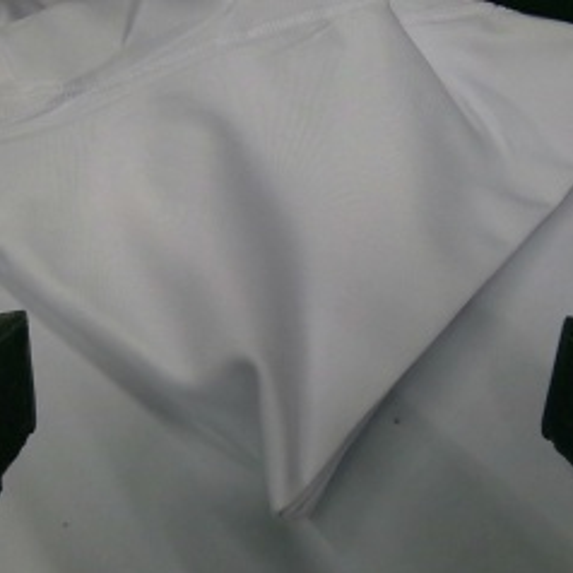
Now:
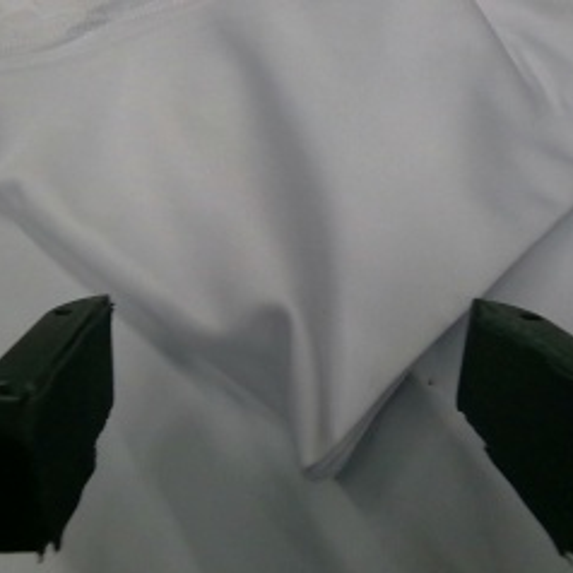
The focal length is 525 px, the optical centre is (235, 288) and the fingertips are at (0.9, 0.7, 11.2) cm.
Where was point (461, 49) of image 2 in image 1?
[411, 98]
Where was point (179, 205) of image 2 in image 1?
[153, 264]
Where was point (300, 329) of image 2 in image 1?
[267, 381]
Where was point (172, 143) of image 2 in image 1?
[145, 203]
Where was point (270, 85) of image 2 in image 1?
[236, 143]
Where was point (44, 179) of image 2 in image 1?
[27, 244]
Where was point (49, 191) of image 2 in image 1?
[32, 255]
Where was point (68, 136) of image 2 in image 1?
[49, 202]
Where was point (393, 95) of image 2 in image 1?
[351, 145]
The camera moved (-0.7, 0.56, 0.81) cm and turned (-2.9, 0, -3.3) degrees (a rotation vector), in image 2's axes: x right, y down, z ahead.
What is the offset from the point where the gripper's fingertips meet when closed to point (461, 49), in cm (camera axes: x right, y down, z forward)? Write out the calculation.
Match in image 1: (411, 98)
Lens distortion: small
Without the rotation = (411, 98) rotated by (2.9, 0, 3.3) degrees = (426, 78)
Shift in x = 426 - 461 = -35 px
Pixels from centre = 426 - 235 = 191 px
Depth = (focal length * move right - pixels from centre * move ahead) / shift = (525 * (-0.7) - 191 * 0.81) / (-35) = (-367.5 - 154.71) / (-35) = -522.21 / (-35) = 14.9 cm
Right of the camera = (x - centre x) * depth / focal length = (461 - 235) * 14.9 / 525 = 6.4 cm
Down from the camera = (y - centre y) * depth / focal length = (49 - 288) * 14.9 / 525 = -6.8 cm
Offset = (right, down, depth) - fingertips = (6.4, -6.8, 14.9) - (0.9, 0.7, 11.2) = (5.5, -7.5, 3.7) cm
Between the fingers? no
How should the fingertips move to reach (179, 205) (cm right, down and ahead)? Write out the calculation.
Match in image 1: (153, 264)
Lens distortion: small
Without the rotation = (153, 264) rotated by (2.9, 0, 3.3) degrees = (155, 233)
Shift in y = 233 - 205 = 28 px
Pixels from centre = 233 - 288 = -55 px
Depth = (focal length * move down - pixels from centre * move ahead) / shift = (525 * 0.56 - (-55) * 0.81) / 28 = (294 - (-44.55)) / 28 = 338.55 / 28 = 12.1 cm
Right of the camera = (x - centre x) * depth / focal length = (179 - 235) * 12.1 / 525 = -1.3 cm
Down from the camera = (y - centre y) * depth / focal length = (205 - 288) * 12.1 / 525 = -1.9 cm
Offset = (right, down, depth) - fingertips = (-1.3, -1.9, 12.1) - (0.9, 0.7, 11.2) = (-2.2, -2.6, 0.9) cm
Between the fingers? no
